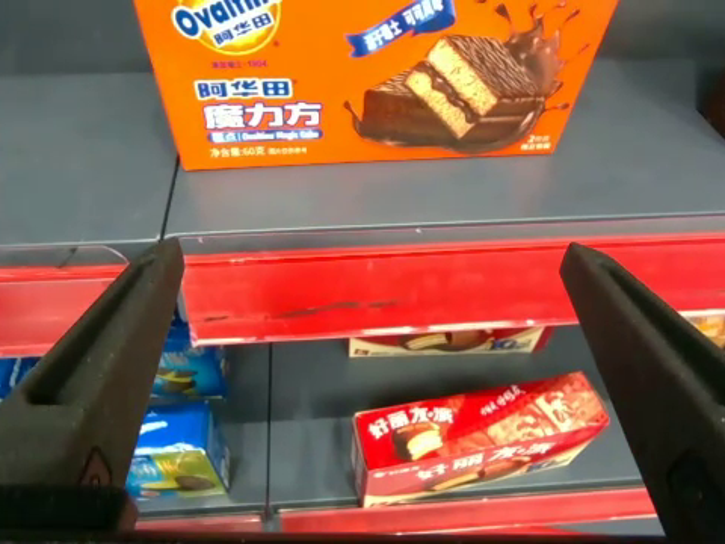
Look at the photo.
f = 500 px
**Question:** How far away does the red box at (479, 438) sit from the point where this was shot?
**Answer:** ~17.5 in

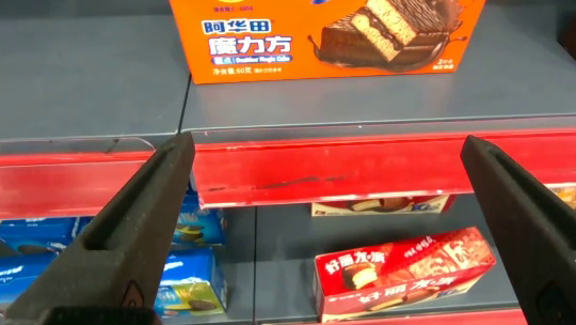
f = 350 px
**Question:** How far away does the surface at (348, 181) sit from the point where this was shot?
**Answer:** ~8.3 in

